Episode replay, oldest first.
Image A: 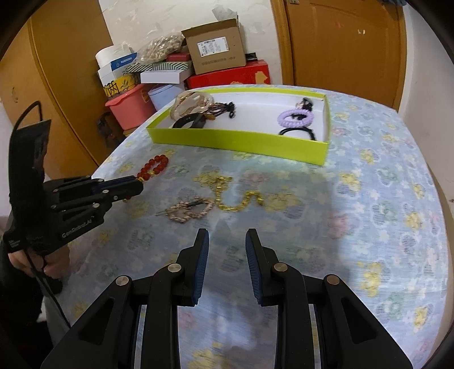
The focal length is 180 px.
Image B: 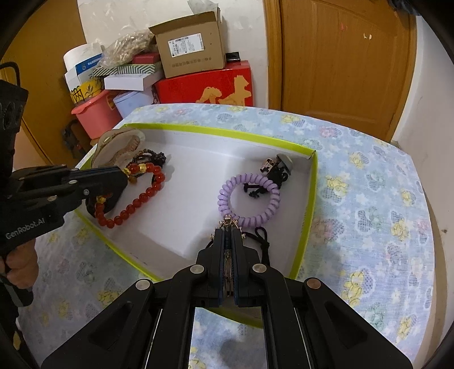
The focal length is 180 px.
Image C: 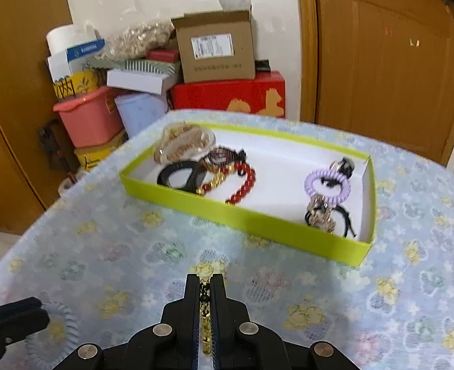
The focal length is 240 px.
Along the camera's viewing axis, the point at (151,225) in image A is 0.174 metres out.
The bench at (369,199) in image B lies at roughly 0.141 metres from the camera.
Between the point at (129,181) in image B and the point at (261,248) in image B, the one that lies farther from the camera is the point at (129,181) in image B.
